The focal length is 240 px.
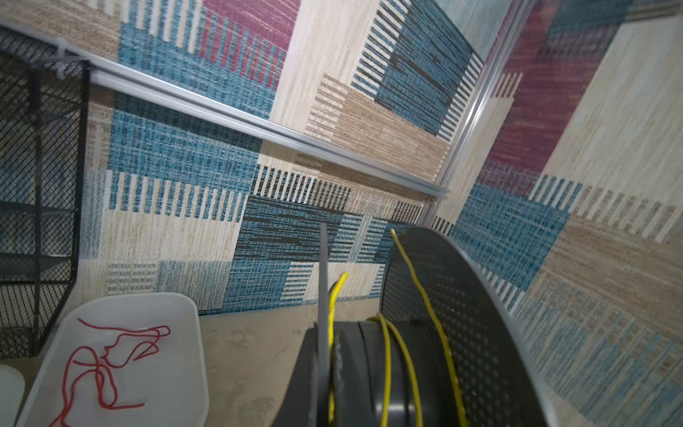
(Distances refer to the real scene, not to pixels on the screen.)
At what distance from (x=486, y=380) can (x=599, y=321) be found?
61.6 centimetres

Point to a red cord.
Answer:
[100, 362]

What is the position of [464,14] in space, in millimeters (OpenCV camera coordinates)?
(321, -420, 559)

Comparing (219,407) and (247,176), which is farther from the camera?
(247,176)

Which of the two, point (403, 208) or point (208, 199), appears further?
point (403, 208)

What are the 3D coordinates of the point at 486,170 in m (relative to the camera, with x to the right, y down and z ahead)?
(0.440, -0.094, 0.663)

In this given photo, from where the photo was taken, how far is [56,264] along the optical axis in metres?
0.33

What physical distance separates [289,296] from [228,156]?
1.207ft

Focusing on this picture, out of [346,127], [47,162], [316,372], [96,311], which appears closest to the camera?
[316,372]

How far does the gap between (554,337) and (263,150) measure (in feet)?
2.34

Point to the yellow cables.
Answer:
[387,355]

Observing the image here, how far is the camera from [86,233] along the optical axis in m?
0.37

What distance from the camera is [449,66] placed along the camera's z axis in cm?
59.9

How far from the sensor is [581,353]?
479 millimetres

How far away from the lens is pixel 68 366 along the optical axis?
0.30m

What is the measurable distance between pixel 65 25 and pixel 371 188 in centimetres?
57.9

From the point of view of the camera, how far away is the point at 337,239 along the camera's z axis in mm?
648

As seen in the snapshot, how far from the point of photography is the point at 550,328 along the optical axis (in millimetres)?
520

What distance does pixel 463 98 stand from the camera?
26.57 inches
